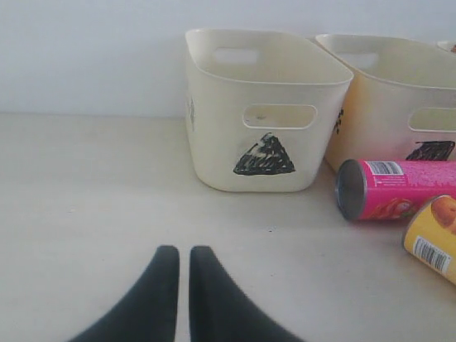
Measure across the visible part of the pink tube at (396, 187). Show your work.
True size ≈ 6.2 cm
Endpoints: (396, 161), (396, 219)
Size in the image = 219 - 161 = 58 px
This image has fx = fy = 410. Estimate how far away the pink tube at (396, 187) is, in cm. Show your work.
Distance from the camera = focal length * true size / size in the image = 410 * 6.2 / 58 = 43.8 cm
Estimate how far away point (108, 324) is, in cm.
7.3
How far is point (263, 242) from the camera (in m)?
0.425
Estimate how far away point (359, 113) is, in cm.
48.5
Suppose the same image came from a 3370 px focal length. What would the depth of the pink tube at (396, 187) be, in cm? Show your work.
Distance from the camera = focal length * true size / size in the image = 3370 * 6.2 / 58 = 360.2 cm
